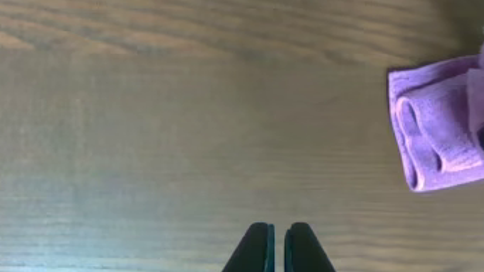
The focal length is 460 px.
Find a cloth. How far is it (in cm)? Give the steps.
Pixel: (450, 95)
Opposite edges: (452, 60), (482, 177)
Size in the image = √((482 − 452)² + (177 − 60)²) = 121 px
Actual size ≈ 11.2 cm
Distance = focal length × actual size ÷ size in the image = 460 × 11.2 ÷ 121 = 42.6 cm
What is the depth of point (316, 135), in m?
0.400
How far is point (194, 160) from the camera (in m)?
0.371
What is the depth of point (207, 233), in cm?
36.3
